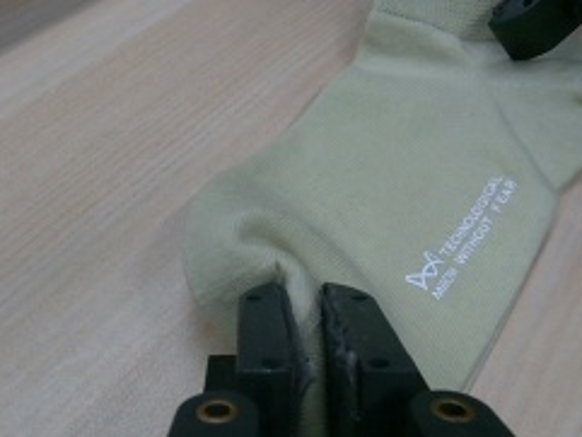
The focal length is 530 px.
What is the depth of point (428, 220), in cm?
15.1
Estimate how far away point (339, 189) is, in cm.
15.3
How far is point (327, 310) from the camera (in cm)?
9.8
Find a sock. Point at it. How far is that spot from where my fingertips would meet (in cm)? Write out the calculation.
Where the fingertips would meet: at (305, 324), depth ≈ 11.4 cm
Sock: at (394, 201), depth ≈ 15.3 cm
Ahead = object depth - fingertip depth = 15.3 - 11.4 = 3.9 cm
Right of the fingertips ≈ 2.9 cm
Down from the fingertips ≈ -3.3 cm
Total distance = sqrt(ahead^2 + right^2 + down^2) = sqrt(3.9^2 + 2.9^2 + (-3.3)^2) = 5.9 cm
